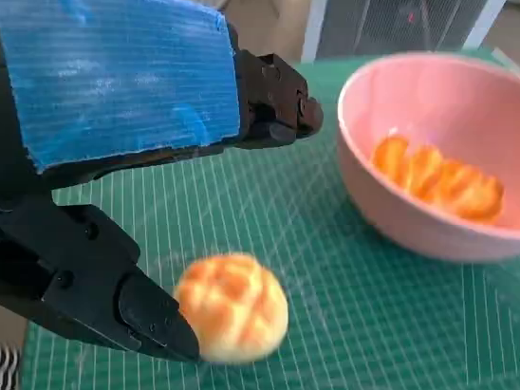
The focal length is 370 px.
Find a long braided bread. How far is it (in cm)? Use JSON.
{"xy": [437, 177], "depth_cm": 26.7}
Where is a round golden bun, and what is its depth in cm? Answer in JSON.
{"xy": [232, 306], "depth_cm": 22.5}
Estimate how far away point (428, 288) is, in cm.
29.1
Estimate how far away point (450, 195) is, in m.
0.26
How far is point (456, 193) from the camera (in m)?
0.26
